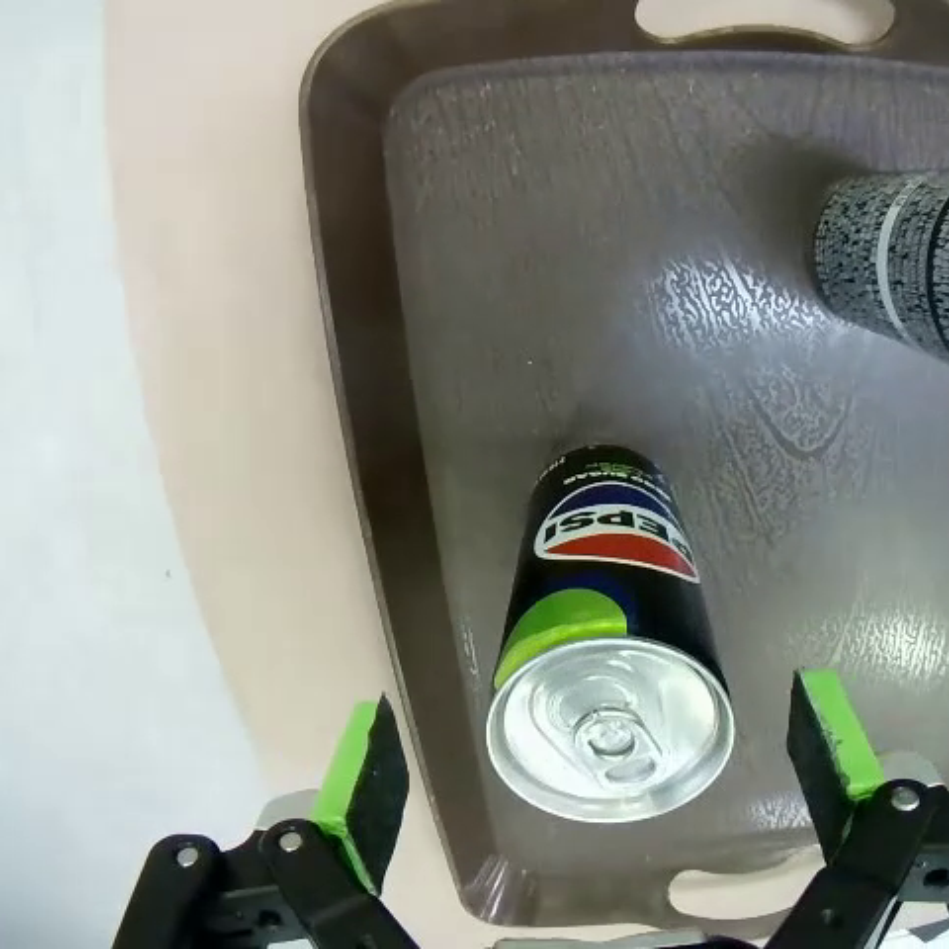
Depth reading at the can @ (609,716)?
14.2 cm
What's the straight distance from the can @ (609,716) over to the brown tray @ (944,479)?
18.0 cm
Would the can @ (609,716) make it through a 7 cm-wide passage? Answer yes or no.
yes
